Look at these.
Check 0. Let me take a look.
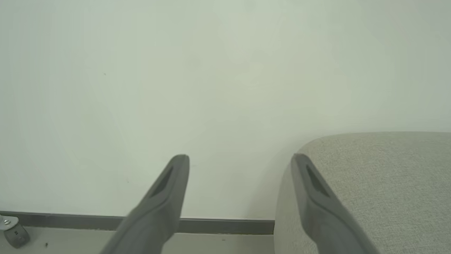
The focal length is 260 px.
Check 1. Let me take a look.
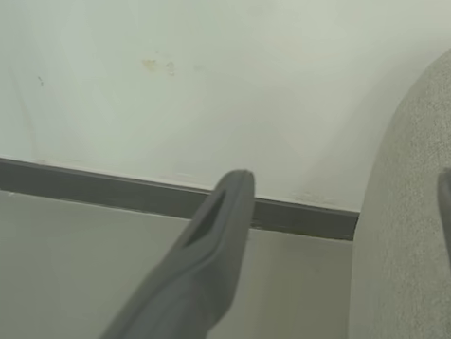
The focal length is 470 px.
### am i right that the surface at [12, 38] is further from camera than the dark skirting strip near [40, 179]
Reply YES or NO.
NO.

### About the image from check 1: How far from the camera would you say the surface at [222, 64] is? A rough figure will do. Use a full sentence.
The image puts the surface at [222, 64] at a depth of 19in.

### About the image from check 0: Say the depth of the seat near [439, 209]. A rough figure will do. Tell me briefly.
The seat near [439, 209] lies at roughly 9in from the camera.

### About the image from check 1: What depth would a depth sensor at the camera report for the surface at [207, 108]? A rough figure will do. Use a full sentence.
The z-distance from the camera to the surface at [207, 108] is 20in.

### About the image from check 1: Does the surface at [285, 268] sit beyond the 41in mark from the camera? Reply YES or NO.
NO.

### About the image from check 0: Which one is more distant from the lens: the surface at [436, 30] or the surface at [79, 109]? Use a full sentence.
Between the surface at [436, 30] and the surface at [79, 109], the more distant from the lens is the surface at [79, 109].

